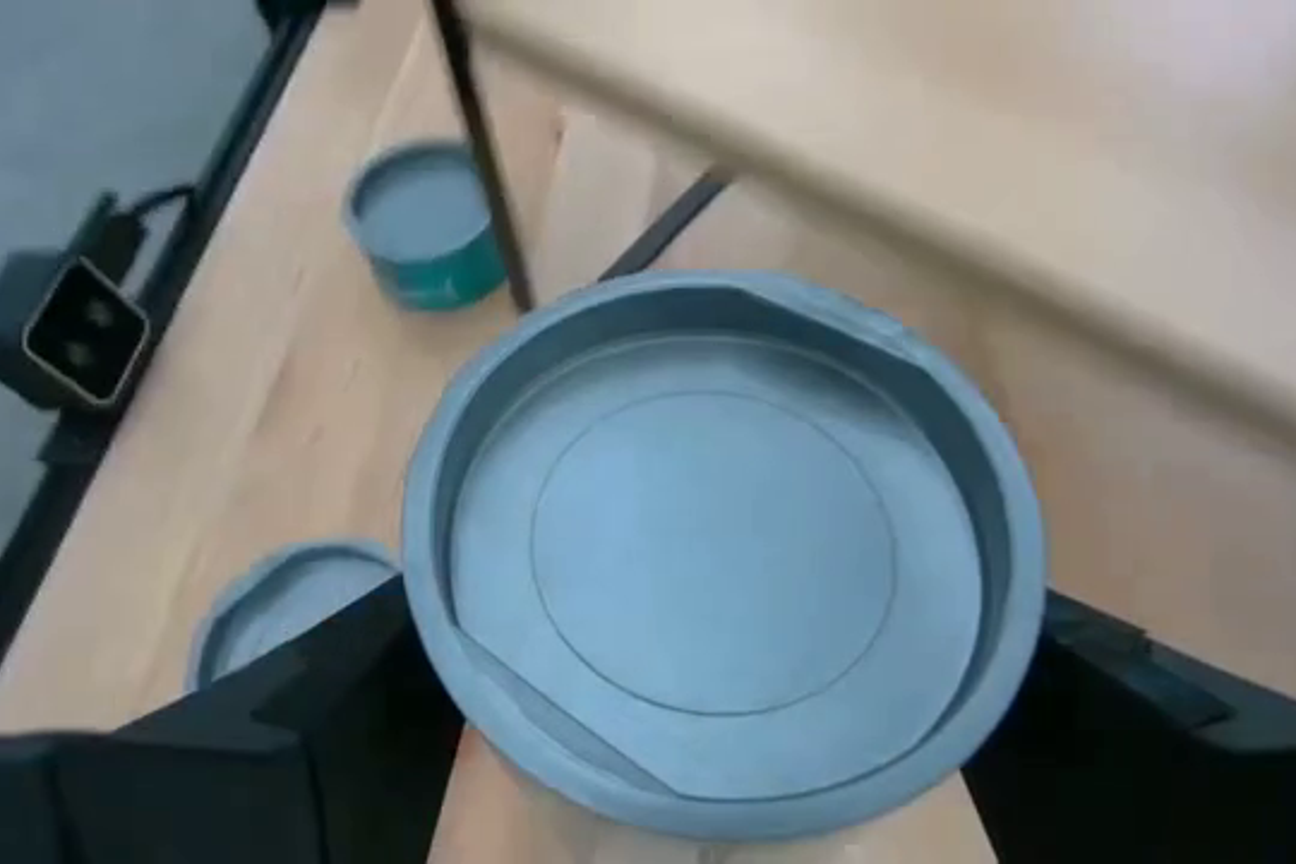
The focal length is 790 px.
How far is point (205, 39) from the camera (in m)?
0.45
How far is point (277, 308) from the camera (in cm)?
32.4
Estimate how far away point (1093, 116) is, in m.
0.15
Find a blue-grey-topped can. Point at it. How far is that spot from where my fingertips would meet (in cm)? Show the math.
Where the fingertips would meet: at (700, 570), depth ≈ 10.9 cm
Blue-grey-topped can: at (418, 212), depth ≈ 30.5 cm
Forward = object depth - fingertip depth = 30.5 - 10.9 = 19.6 cm
Right of the fingertips ≈ -9.1 cm
Down from the fingertips ≈ -10.6 cm
Straight-line distance = √(forward² + right² + down²) = √(19.6² + (-9.1)² + (-10.6)²) = 24.1 cm
